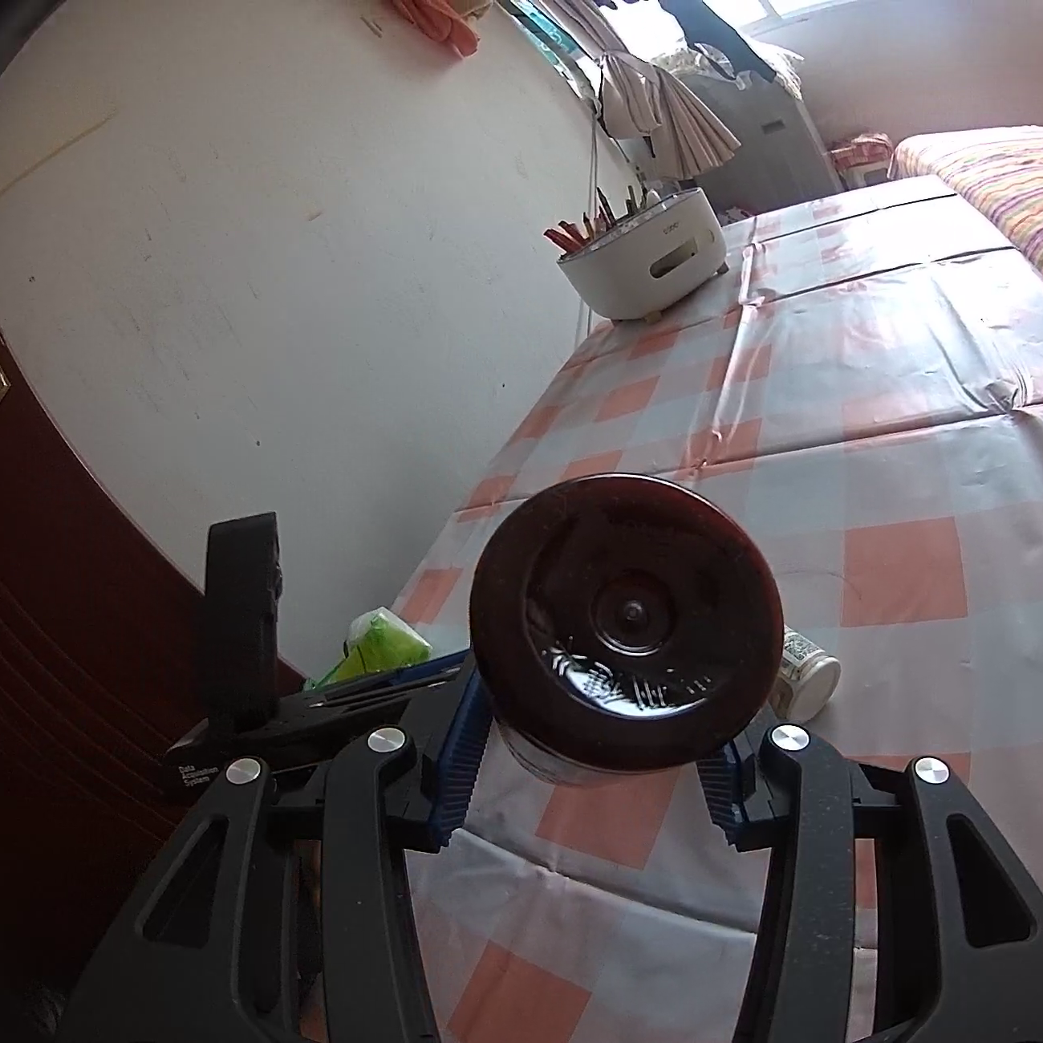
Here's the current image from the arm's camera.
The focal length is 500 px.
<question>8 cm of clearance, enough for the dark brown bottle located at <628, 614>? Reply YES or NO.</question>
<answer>YES</answer>
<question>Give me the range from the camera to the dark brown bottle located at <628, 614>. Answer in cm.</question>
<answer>8.4 cm</answer>
